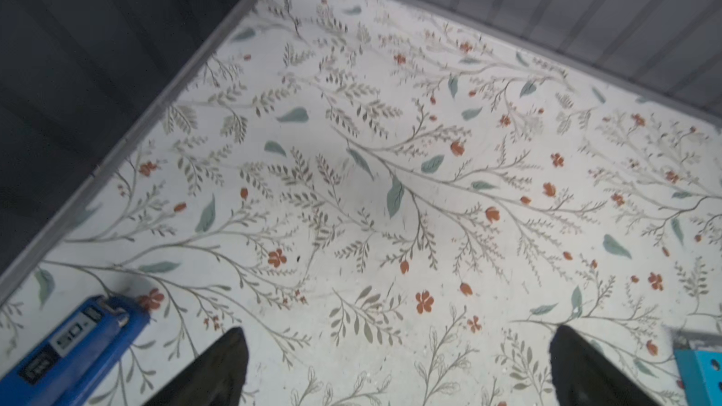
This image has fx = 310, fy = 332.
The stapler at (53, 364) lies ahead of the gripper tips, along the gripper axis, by 53 millimetres.
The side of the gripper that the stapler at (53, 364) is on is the left.
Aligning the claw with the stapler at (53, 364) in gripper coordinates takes 198 millimetres to the left and 87 millimetres down.
